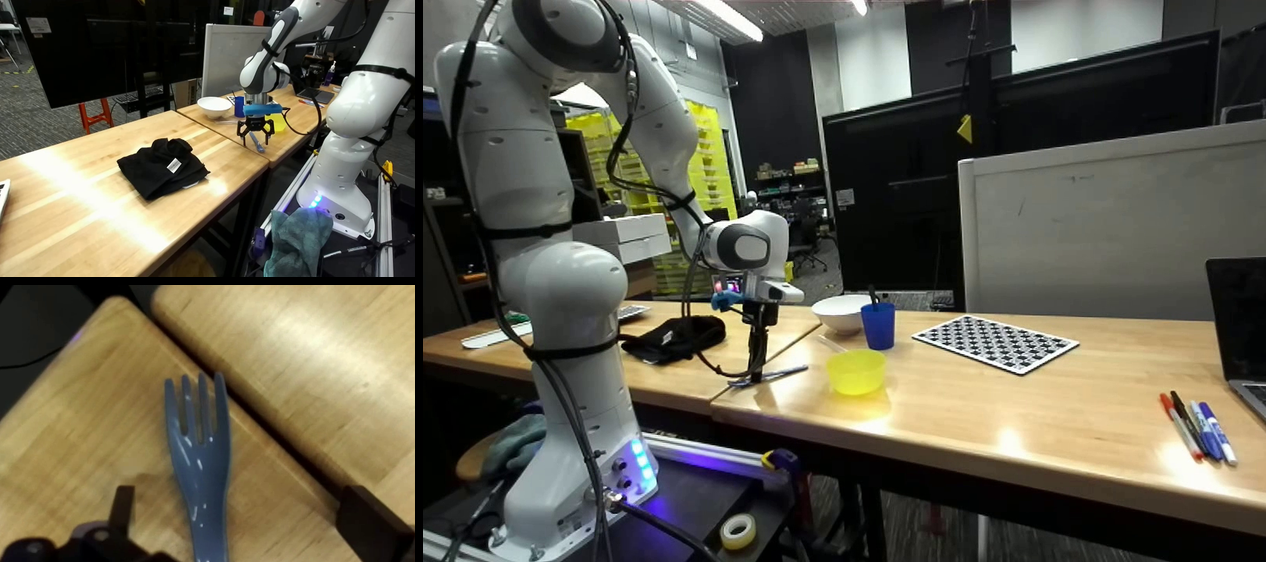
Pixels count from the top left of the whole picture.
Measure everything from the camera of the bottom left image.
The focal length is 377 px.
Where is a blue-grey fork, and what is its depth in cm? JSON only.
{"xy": [203, 482], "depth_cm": 15.9}
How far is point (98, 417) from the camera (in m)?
0.17
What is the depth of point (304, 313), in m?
0.16
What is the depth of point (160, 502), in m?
0.17
